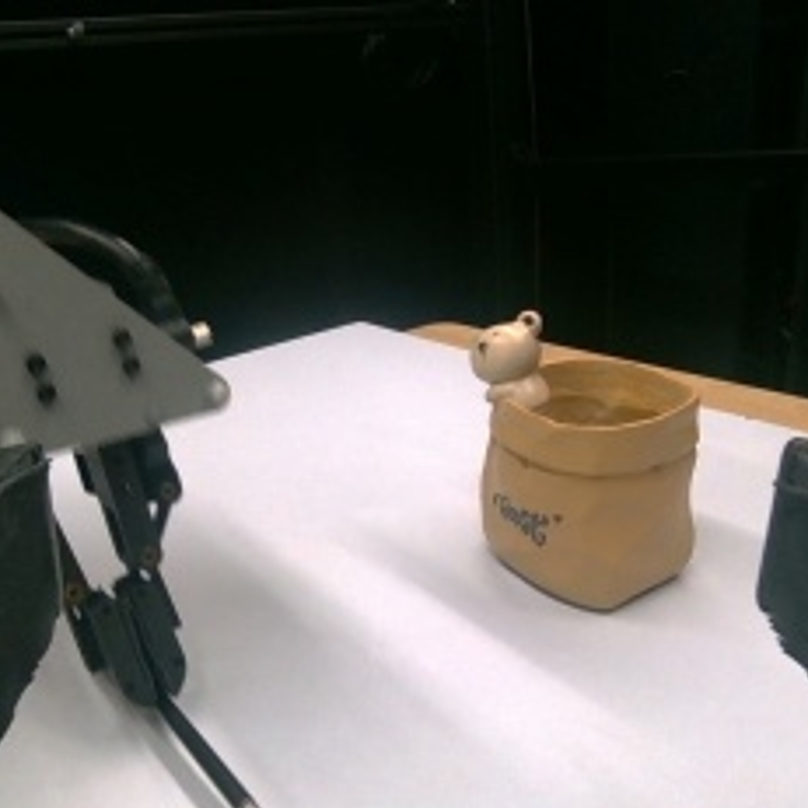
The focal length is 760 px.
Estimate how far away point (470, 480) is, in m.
0.404
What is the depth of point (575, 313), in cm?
170.3
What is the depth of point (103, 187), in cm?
118.2
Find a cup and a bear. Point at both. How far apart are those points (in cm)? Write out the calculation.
Cup: pixel (592, 480), depth ≈ 26.9 cm
Bear: pixel (508, 358), depth ≈ 29.0 cm
Gap in the image plane ≈ 5.2 cm
Depth gap = 29.0 − 26.9 = 2.1 cm
Straight-line distance = √(gap in the image plane² + depth gap²) = √(5.2² + 2.1²) = 5.6 cm
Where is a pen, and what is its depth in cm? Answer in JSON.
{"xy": [215, 771], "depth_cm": 22.7}
